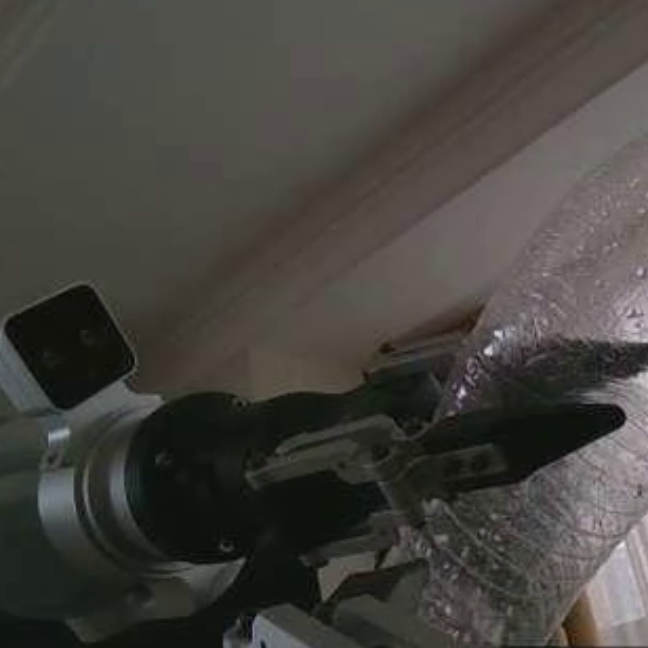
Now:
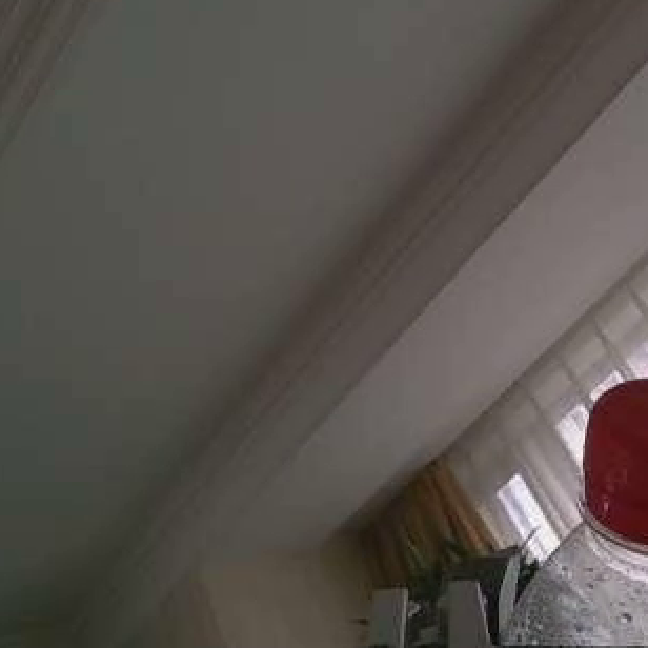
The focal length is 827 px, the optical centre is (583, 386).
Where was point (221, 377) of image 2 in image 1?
[304, 176]
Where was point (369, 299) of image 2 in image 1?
[461, 134]
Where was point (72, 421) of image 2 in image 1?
[158, 184]
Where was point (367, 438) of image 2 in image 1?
[429, 269]
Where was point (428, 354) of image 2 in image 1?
[506, 202]
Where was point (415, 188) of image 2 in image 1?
[532, 30]
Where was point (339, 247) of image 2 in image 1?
[444, 73]
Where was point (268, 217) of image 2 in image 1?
[380, 26]
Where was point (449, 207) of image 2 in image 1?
[561, 58]
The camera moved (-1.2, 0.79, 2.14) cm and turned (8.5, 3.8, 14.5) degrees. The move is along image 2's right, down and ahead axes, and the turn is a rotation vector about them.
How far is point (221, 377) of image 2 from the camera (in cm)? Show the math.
In image 1: (304, 176)
Lens distortion: small
Corrected for the turn = (304, 176) rotated by (-8.5, -3.8, -14.5) degrees = (219, 381)
Shift in y = 381 - 377 = 4 px, too small to triangulate
Depth by eye ≈ 244.4 cm
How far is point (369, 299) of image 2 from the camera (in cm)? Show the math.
In image 1: (461, 134)
Lens distortion: small
Corrected for the turn = (461, 134) rotated by (-8.5, -3.8, -14.5) degrees = (366, 304)
Shift in y = 304 - 299 = 5 px, too small to triangulate
Depth by eye ≈ 235.9 cm
